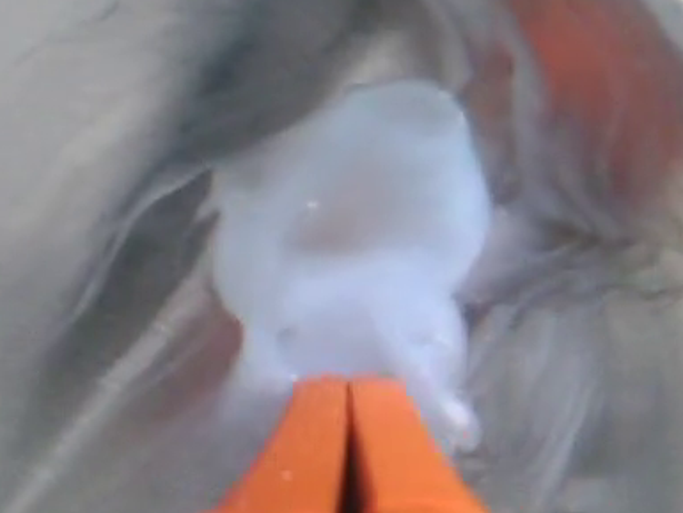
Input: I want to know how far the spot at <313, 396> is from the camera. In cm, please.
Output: 10.9 centimetres
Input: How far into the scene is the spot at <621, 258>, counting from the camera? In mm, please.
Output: 128 millimetres
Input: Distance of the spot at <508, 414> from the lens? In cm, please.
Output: 13.4 centimetres
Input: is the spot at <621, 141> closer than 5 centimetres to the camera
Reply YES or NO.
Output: NO
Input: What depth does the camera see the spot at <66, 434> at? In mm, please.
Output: 127 millimetres
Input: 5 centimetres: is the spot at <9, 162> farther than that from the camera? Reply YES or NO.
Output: YES
